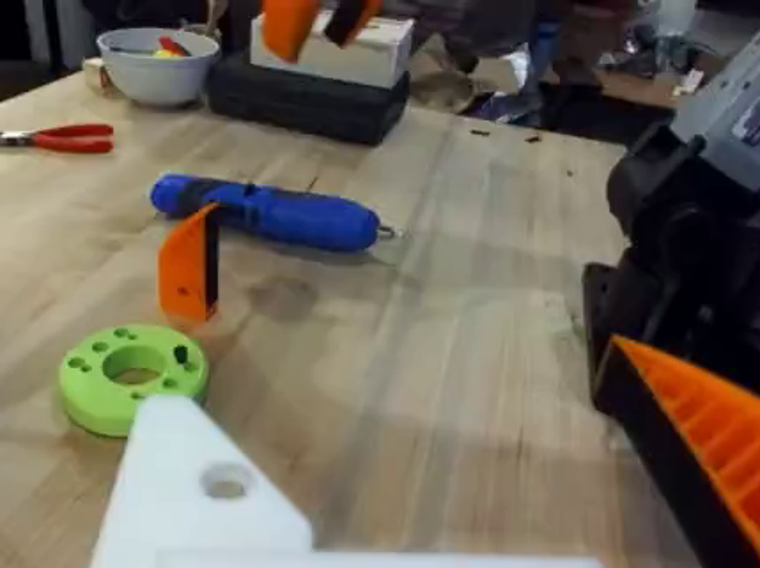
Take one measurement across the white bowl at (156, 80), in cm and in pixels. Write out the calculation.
Physical span ≈ 12.4 cm
Opposite edges: (107, 67), (208, 67)
Apparent span = 208 − 107 = 101 px
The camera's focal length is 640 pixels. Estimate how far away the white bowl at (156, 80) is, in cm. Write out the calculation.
Distance = focal length × physical span ÷ apparent span = 640 × 12.4 ÷ 101 = 78.6 cm
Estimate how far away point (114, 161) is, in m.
0.693
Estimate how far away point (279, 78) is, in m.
0.795
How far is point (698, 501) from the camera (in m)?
0.166
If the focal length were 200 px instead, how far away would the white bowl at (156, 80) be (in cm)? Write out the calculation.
Distance = focal length × physical span ÷ apparent span = 200 × 12.4 ÷ 101 = 24.6 cm
